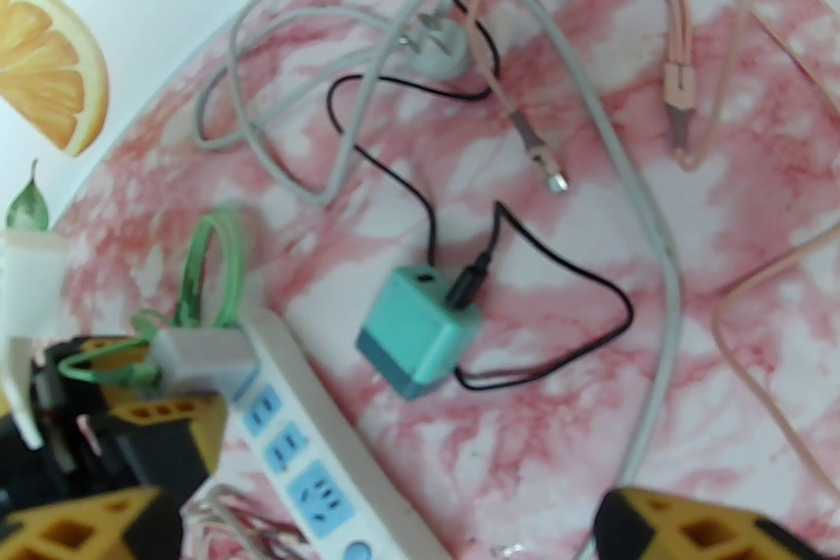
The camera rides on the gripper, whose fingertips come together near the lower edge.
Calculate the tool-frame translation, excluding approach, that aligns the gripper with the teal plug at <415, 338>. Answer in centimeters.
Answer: Move 0.9 cm right and 2.1 cm down.
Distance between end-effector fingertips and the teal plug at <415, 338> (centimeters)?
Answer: It's 11.2 cm.
